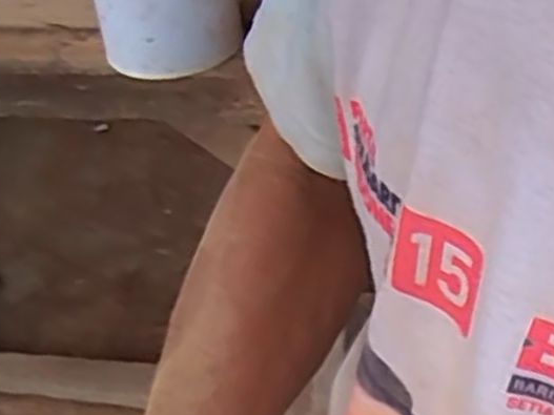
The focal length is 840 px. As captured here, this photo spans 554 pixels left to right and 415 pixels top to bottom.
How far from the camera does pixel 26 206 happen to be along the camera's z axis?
6.585 feet

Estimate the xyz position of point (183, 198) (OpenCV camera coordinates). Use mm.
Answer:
(-223, -23, 2002)

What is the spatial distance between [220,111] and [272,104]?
2.040 feet

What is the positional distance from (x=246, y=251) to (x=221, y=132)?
25.36 inches

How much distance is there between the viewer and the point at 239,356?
39.2cm

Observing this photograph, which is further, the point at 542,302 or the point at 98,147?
the point at 98,147

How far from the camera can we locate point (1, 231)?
1938 millimetres

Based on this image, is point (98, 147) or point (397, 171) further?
point (98, 147)

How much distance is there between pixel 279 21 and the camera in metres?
0.423

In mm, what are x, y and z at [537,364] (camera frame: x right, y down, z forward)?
(71, 43, 234)

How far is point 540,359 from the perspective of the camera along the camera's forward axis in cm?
23.3

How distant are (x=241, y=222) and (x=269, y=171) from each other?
0.030 metres

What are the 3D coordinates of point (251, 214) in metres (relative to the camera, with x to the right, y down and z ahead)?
(-0.013, 0.004, 0.418)

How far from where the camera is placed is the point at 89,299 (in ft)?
5.947

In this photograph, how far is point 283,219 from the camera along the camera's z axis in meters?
0.419

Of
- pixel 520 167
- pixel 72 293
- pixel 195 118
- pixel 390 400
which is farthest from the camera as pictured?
pixel 72 293

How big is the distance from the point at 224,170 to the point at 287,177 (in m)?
1.657

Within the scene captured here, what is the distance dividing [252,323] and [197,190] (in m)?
1.637

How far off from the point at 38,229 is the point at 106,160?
27.6cm

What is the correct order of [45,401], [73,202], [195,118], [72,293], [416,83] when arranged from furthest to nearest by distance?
[73,202]
[72,293]
[45,401]
[195,118]
[416,83]

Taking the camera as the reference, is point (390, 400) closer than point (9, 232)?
Yes

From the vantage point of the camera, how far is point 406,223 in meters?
0.262

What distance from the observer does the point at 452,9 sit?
0.723 feet
